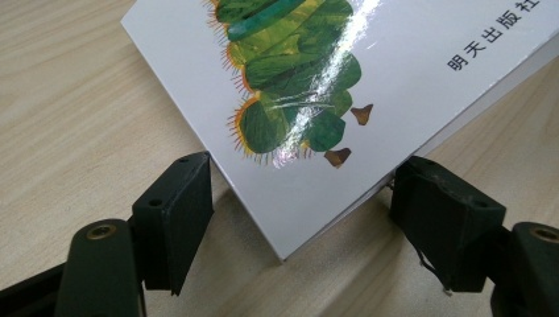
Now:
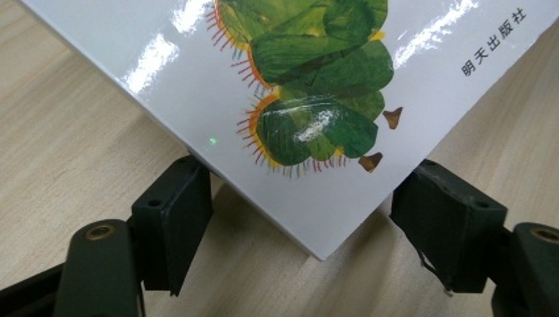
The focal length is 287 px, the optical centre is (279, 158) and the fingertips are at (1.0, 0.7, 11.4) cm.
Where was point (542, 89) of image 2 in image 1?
out of view
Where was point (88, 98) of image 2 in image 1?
[135, 102]
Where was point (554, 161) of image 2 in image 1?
out of view
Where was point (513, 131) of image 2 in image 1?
out of view
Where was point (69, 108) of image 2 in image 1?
[117, 109]
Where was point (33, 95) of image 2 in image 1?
[90, 93]
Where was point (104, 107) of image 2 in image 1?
[147, 112]
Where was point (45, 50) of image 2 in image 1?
[110, 56]
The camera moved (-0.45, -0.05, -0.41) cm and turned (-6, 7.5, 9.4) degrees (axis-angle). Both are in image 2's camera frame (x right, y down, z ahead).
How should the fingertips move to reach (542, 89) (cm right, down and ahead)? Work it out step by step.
In image 1: out of view, so can't triangulate
Depth: about 13.5 cm
Right of the camera = (x - centre x) * depth / focal length = (542 - 279) * 13.5 / 287 = 12.4 cm
Down from the camera = (y - centre y) * depth / focal length = (89 - 158) * 13.5 / 287 = -3.2 cm
From the fingertips = (right, down, depth) - fingertips = (12.4, -3.2, 13.5) - (1.0, 0.7, 11.4) = (11.4, -3.9, 2.1) cm
Would the fingertips close on that exact spot? no
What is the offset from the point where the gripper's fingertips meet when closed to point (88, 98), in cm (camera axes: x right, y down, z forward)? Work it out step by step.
In image 1: (135, 102)
Lens distortion: small
Without the rotation = (135, 102) rotated by (6, -7.5, -9.4) degrees = (69, 95)
Shift in x = 69 - 88 = -19 px
Pixels from centre = 69 - 279 = -210 px
Depth = (focal length * move right - pixels from centre * move ahead) / shift = (287 * (-0.45) - (-210) * (-0.41)) / (-19) = (-129.15 - 86.1) / (-19) = -215.25 / (-19) = 11.3 cm
Right of the camera = (x - centre x) * depth / focal length = (88 - 279) * 11.3 / 287 = -7.5 cm
Down from the camera = (y - centre y) * depth / focal length = (98 - 158) * 11.3 / 287 = -2.4 cm
From the fingertips = (right, down, depth) - fingertips = (-7.5, -2.4, 11.3) - (1.0, 0.7, 11.4) = (-8.5, -3.1, -0.1) cm
Would the fingertips close on that exact spot? no
